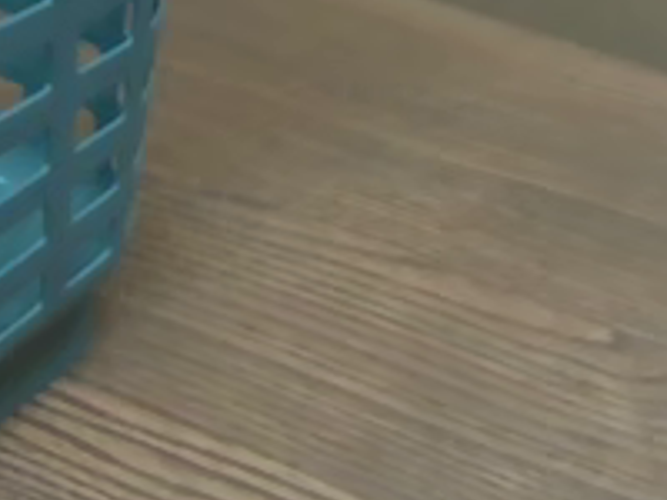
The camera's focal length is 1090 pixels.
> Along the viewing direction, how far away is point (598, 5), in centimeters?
62.5
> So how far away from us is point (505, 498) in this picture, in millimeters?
327
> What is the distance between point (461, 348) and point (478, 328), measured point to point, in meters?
0.014
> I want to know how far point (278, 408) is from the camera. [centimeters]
35.3
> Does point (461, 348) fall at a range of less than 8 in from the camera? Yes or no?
no
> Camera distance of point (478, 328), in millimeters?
395
